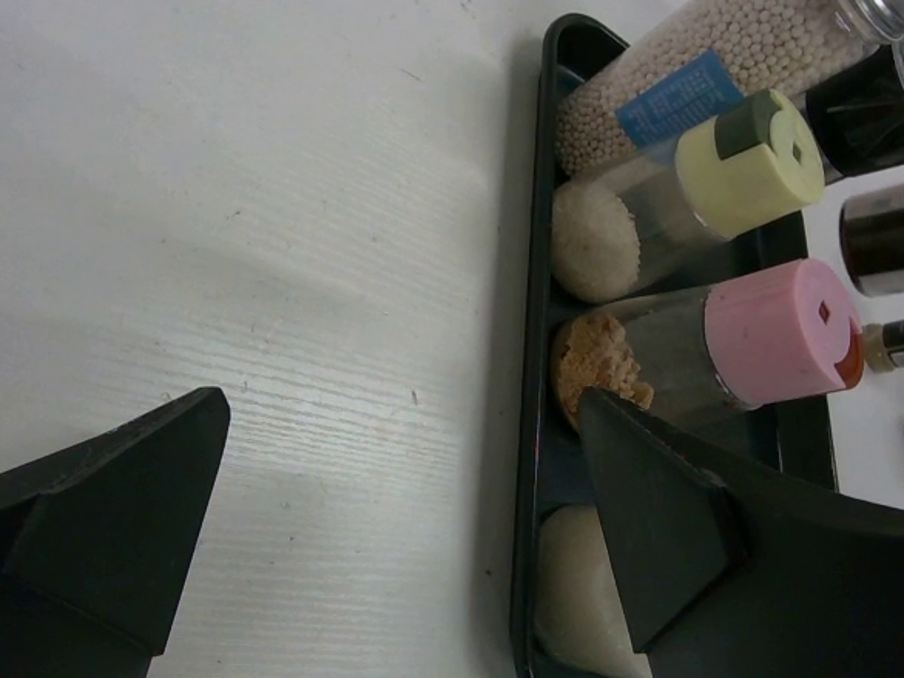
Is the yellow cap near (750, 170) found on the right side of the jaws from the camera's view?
yes
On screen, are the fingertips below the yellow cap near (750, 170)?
yes
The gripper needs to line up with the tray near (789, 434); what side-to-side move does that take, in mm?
right: 234 millimetres
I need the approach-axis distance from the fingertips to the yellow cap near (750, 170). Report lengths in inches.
~3.9 inches
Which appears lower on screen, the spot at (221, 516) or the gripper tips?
the spot at (221, 516)
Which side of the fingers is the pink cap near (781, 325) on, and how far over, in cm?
right: 12.4 centimetres
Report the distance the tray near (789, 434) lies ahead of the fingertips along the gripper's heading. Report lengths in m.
~0.105 metres
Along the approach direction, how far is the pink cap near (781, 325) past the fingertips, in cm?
~4.5 centimetres
